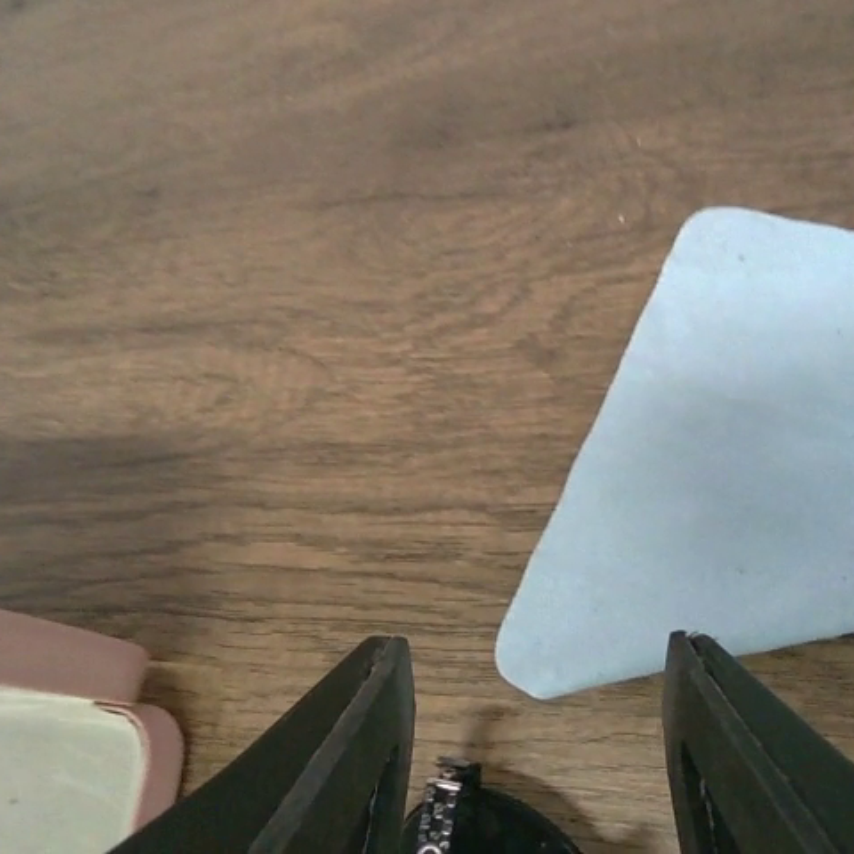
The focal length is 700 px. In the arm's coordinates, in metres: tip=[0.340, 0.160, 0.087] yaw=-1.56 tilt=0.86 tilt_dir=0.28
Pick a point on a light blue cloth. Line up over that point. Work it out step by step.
Light blue cloth: pixel (842, 440)
Spot straight below the gripper: (630, 687)
Offset right in the picture ≈ 0.054 m
Offset up in the picture ≈ 0.054 m
Picture right, in the arm's axes = (cos(yaw), sin(yaw)) = (cos(-1.56), sin(-1.56)) = (0.011, -1.000)
Picture up, in the arm's axes = (-sin(yaw), cos(yaw)) = (1.000, 0.011)
Move = offset right · picture right + offset up · picture up = 0.054 · (0.011, -1.000) + 0.054 · (1.000, 0.011) = (0.055, -0.053) m
New position = tip + move = (0.340, 0.160) + (0.055, -0.053) = (0.395, 0.107) m
Distance to move = √(0.055² + (-0.053)²) = 0.076 m
Lined up before moving (within 0.02 m)? 0.076 ≥ 0.02, so no
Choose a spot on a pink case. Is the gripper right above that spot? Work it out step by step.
Pink case: pixel (36, 657)
Spot straight below the gripper: (630, 687)
Offset right in the picture ≈ -0.119 m
Offset up in the picture ≈ 0.005 m
Picture right, in the arm's axes = (cos(yaw), sin(yaw)) = (cos(-1.56), sin(-1.56)) = (0.011, -1.000)
Picture up, in the arm's axes = (-sin(yaw), cos(yaw)) = (1.000, 0.011)
Move = offset right · picture right + offset up · picture up = -0.119 · (0.011, -1.000) + 0.005 · (1.000, 0.011) = (0.004, 0.119) m
New position = tip + move = (0.340, 0.160) + (0.004, 0.119) = (0.344, 0.279) m
Distance to move = √(0.004² + 0.119²) = 0.119 m
Lined up (within 0.02 m)? 0.119 ≥ 0.02, so no
